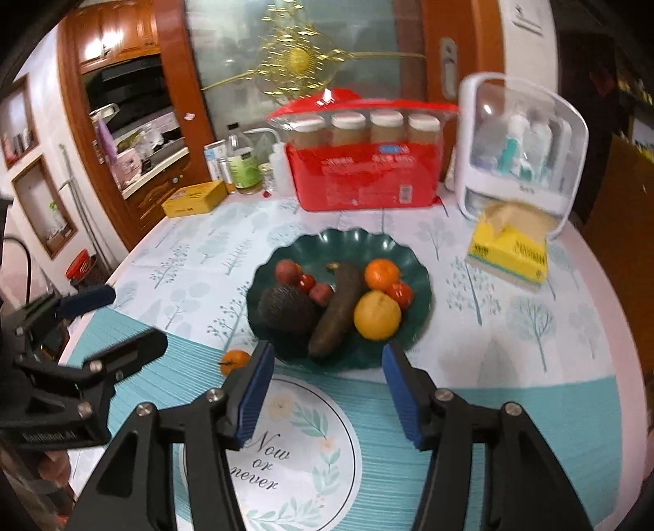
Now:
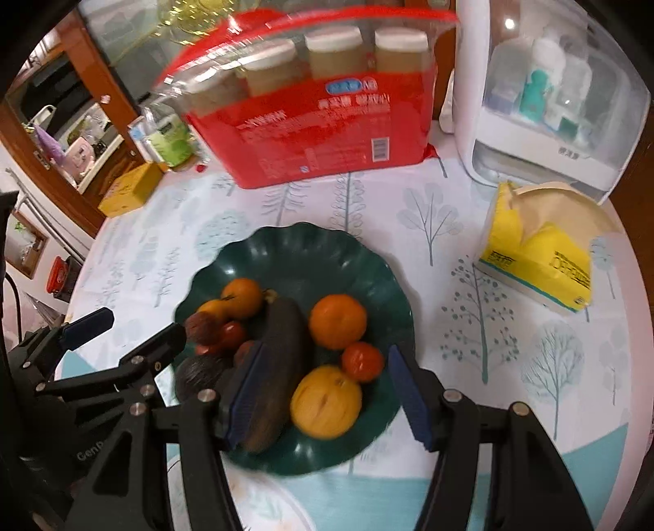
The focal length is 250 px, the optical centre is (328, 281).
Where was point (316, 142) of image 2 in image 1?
[366, 184]
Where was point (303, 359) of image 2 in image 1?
[361, 291]
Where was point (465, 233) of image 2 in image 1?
[459, 245]
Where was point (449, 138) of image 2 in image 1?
[450, 194]
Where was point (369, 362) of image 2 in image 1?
[405, 292]
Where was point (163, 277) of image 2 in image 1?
[235, 257]
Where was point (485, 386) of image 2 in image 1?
[481, 326]
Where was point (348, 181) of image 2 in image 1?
[383, 214]
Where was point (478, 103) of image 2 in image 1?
[467, 162]
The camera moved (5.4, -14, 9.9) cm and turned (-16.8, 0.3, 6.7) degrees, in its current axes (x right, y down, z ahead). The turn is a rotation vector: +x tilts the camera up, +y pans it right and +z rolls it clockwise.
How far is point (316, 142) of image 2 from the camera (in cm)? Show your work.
Same point in image 1: (366, 184)
Lens distortion: too large to triangulate
Estimated depth: about 25.9 cm
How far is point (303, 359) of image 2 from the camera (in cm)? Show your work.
Same point in image 1: (361, 291)
Lens distortion: small
Without the rotation = (361, 291) rotated by (16.8, -0.3, -6.7) degrees = (357, 212)
Shift in y = 212 - 359 = -147 px
Pixels from centre = 212 - 281 = -69 px
Depth = (focal length * move down - pixels from centre * move ahead) / shift = (250 * (-14) - (-69) * 9.9) / (-147) = (-3500 - (-683.1)) / (-147) = -2816.9 / (-147) = 19.2 cm
